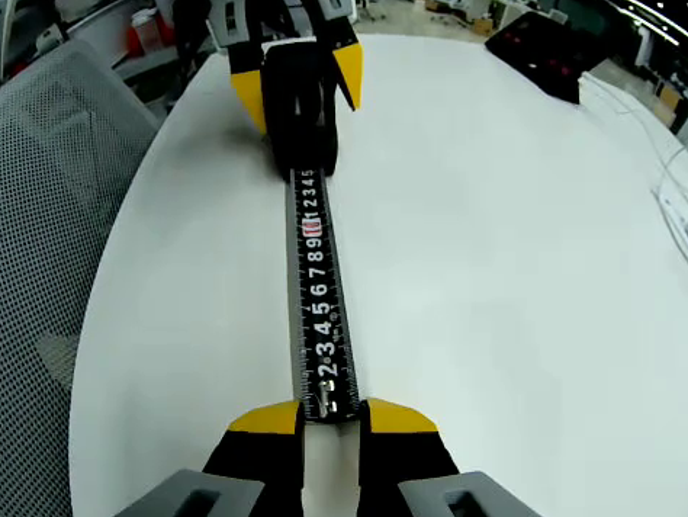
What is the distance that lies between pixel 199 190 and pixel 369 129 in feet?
0.457

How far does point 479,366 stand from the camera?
0.132 meters

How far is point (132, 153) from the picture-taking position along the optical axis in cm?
25.9

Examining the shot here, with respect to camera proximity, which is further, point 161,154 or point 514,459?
point 161,154

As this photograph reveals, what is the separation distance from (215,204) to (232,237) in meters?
0.034

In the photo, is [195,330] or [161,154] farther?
[161,154]

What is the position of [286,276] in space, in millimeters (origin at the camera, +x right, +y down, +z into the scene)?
(-30, 10, 160)

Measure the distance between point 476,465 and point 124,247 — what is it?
0.794ft

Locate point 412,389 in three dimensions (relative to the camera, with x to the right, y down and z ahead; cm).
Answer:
(3.1, 5.9, 12.8)

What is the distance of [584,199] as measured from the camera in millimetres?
193

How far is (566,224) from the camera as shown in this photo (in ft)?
0.587

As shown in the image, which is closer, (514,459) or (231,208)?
(514,459)

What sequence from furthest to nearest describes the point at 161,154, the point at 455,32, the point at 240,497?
the point at 455,32 > the point at 161,154 > the point at 240,497

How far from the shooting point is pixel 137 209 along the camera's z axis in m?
0.190

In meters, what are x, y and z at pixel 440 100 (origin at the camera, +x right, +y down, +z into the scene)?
(0.095, -0.152, 0.260)

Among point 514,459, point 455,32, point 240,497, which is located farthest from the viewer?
point 455,32

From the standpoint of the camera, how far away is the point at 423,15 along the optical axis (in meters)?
2.942

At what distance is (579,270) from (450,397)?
0.123m

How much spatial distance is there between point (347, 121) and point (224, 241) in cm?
14.5

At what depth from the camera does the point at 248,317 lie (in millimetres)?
148

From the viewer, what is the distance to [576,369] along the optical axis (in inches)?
4.94

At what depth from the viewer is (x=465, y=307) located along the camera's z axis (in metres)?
0.149
